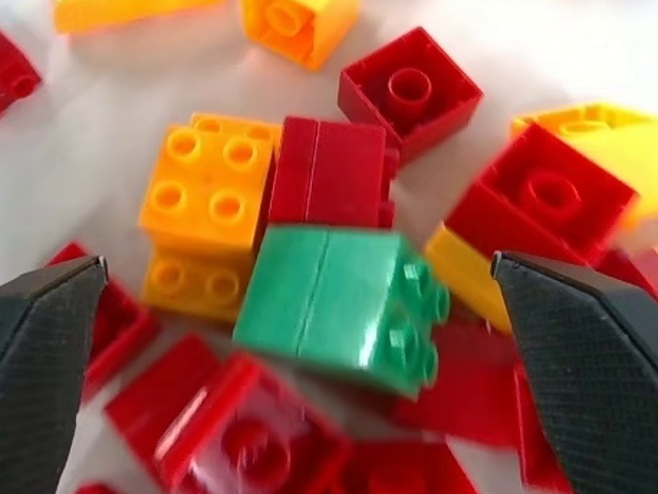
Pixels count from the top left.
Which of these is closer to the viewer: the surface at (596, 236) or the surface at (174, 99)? the surface at (596, 236)
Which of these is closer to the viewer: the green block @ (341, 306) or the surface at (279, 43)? the green block @ (341, 306)
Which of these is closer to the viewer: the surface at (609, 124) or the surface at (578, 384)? the surface at (578, 384)
